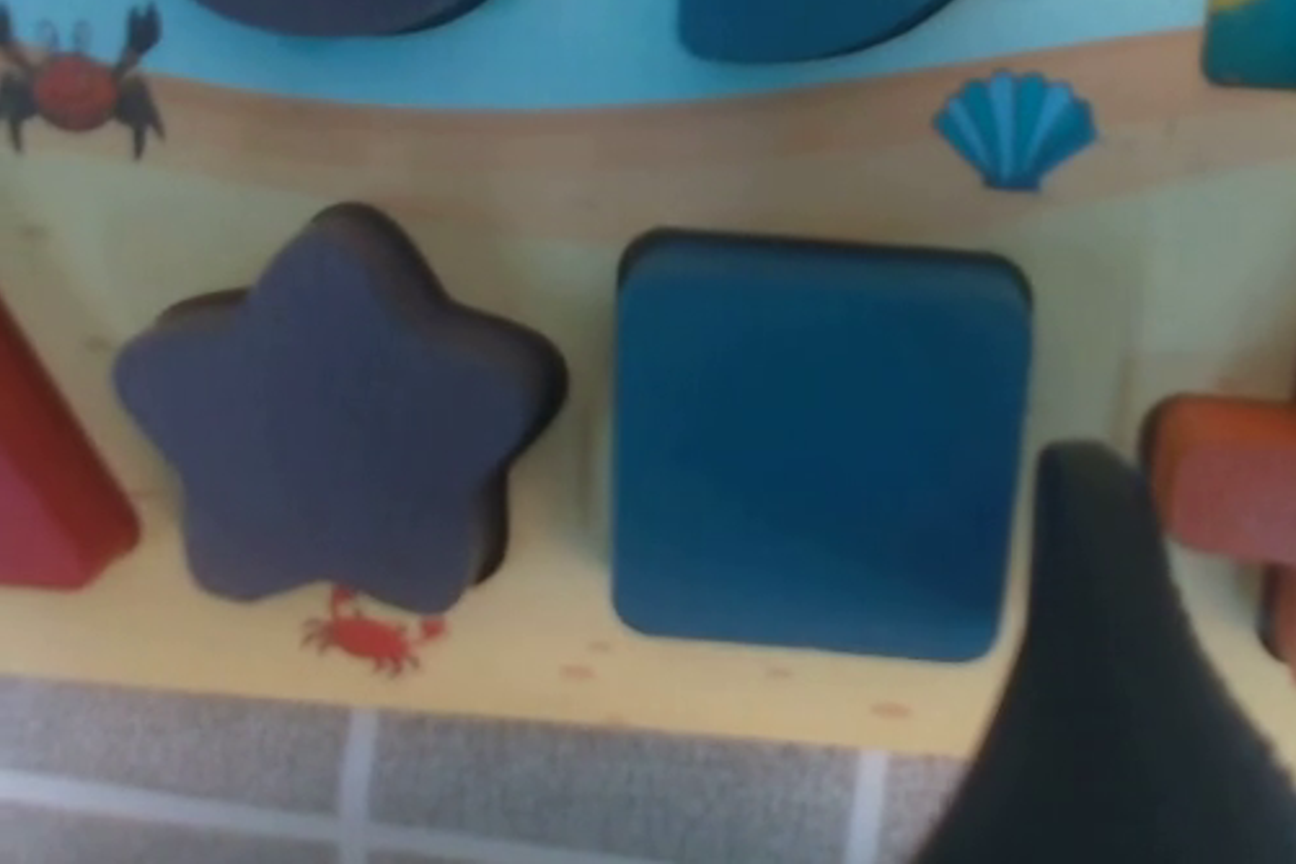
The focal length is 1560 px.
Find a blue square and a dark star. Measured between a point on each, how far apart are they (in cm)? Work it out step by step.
Blue square: pixel (821, 397), depth ≈ 12.6 cm
Dark star: pixel (340, 412), depth ≈ 12.9 cm
Offset in the image plane ≈ 4.0 cm
Depth offset = 12.9 − 12.6 = 0.3 cm
Straight-line distance = √(offset in the image plane² + depth offset²) = √(4.0² + 0.3²) = 4.0 cm
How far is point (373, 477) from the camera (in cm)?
13.0
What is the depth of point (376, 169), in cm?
13.0
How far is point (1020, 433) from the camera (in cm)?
12.7
